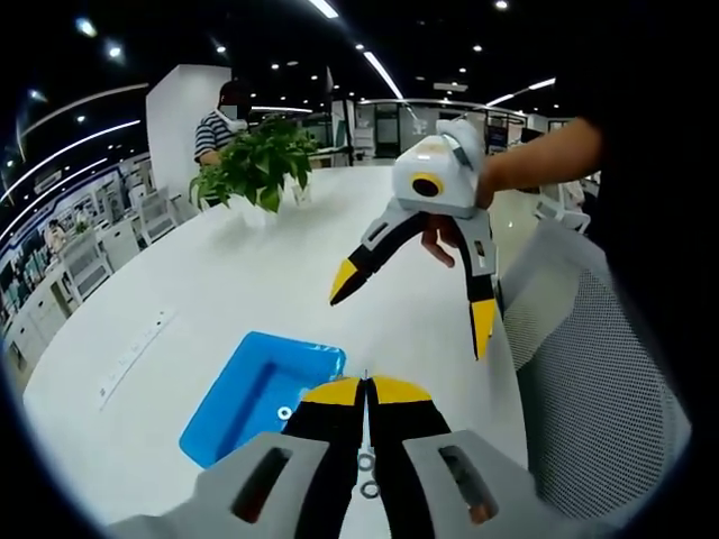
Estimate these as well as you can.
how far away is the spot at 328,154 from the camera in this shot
1.78 meters

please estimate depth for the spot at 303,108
4.67 meters

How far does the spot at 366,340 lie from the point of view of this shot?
0.30 meters

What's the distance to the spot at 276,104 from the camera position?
4.24 meters

